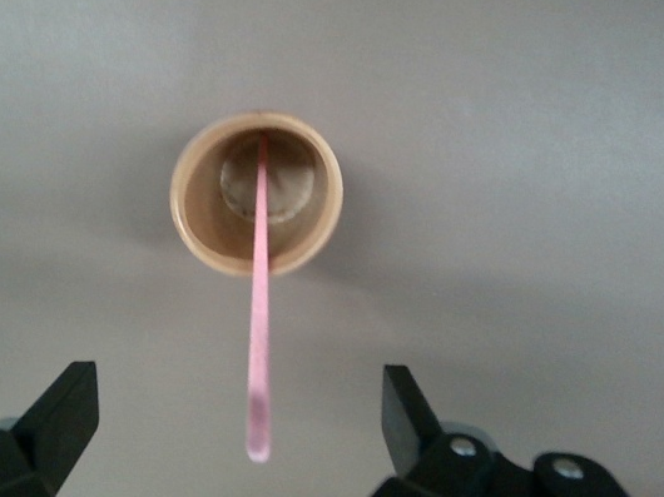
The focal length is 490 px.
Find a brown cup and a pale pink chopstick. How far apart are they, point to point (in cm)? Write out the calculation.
Brown cup: at (213, 187), depth ≈ 32.2 cm
Pale pink chopstick: at (257, 431), depth ≈ 15.9 cm
Difference in the image plane ≈ 9.1 cm
Depth difference = 32.2 - 15.9 = 16.3 cm
Straight-line distance = √(difference in the image plane² + depth difference²) = √(9.1² + 16.3²) = 18.7 cm
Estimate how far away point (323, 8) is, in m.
0.342
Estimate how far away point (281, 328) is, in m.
0.368
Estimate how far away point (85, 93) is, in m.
0.352
